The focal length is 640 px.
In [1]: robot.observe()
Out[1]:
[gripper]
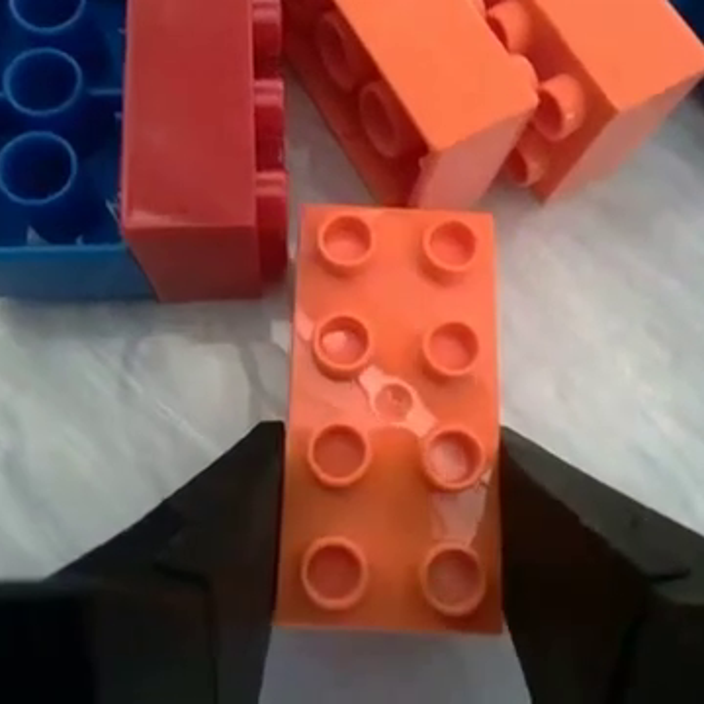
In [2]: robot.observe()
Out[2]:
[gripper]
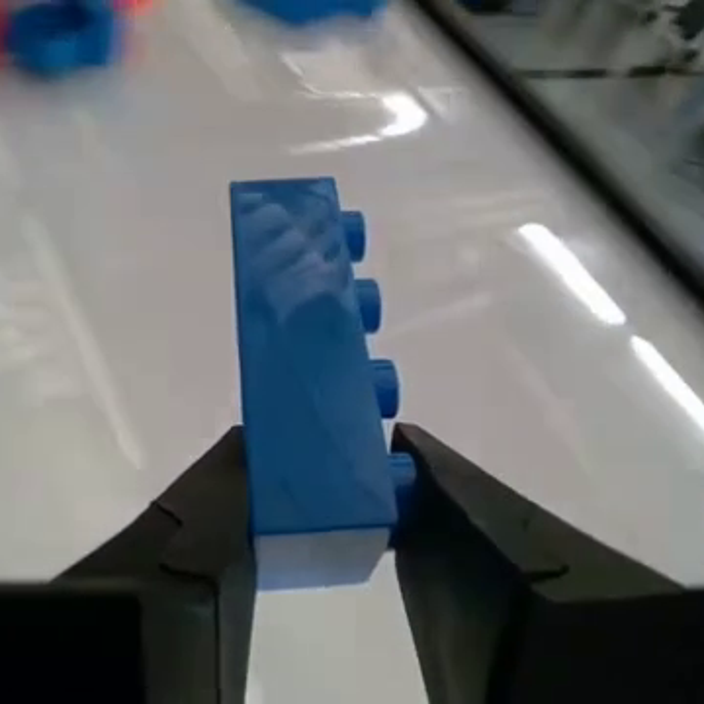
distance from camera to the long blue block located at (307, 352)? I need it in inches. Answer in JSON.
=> {"value_in": 3.7}
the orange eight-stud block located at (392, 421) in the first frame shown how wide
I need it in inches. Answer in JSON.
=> {"value_in": 1.2}
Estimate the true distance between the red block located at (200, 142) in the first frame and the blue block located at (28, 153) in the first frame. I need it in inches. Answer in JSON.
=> {"value_in": 1.3}
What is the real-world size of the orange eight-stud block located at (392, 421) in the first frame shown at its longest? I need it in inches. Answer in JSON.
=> {"value_in": 2.4}
